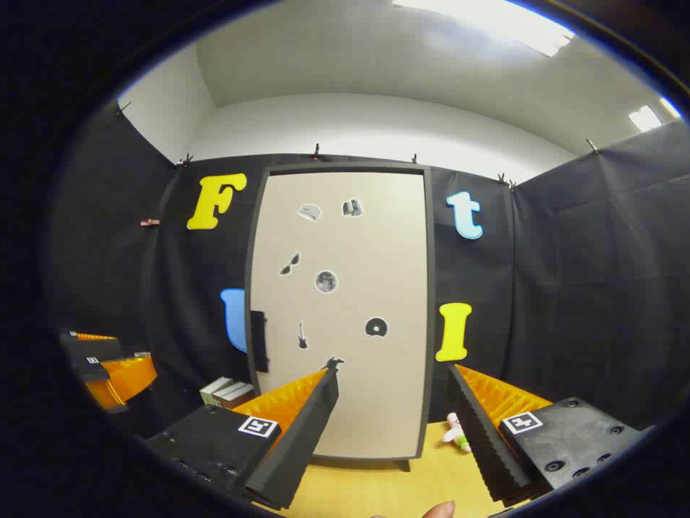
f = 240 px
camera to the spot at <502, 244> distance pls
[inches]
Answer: roughly 39 in
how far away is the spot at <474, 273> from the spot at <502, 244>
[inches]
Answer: roughly 10 in
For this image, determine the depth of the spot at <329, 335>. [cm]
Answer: roughly 42 cm
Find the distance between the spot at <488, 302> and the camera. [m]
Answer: roughly 0.93 m
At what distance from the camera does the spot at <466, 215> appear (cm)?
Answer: roughly 99 cm
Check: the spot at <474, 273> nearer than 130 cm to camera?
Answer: yep
